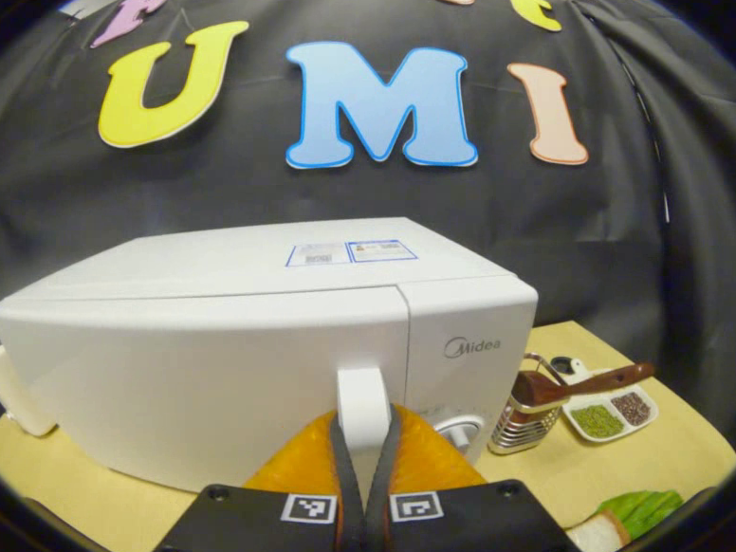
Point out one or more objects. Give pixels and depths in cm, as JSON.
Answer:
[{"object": "microwave", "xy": [246, 354], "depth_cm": 13.0}]

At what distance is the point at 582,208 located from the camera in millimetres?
542

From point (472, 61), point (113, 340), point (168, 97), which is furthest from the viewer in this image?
point (472, 61)

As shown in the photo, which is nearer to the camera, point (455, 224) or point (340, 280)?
point (340, 280)

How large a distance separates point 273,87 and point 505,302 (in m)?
0.530

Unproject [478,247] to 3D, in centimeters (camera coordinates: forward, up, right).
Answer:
(56.4, 6.4, 21.6)

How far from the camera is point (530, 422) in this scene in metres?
0.255

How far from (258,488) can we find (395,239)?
0.225 m

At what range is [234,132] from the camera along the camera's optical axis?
0.433 meters

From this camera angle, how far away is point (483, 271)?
0.171 meters

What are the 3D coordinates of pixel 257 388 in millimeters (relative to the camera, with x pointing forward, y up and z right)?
(138, -66, -56)

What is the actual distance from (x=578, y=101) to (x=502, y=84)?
0.228m

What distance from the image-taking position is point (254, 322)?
12.7 centimetres

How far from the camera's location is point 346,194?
1.656 ft

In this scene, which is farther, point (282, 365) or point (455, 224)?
point (455, 224)

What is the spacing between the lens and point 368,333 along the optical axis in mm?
135

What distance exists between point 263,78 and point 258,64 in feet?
0.128

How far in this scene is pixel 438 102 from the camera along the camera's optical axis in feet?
1.523
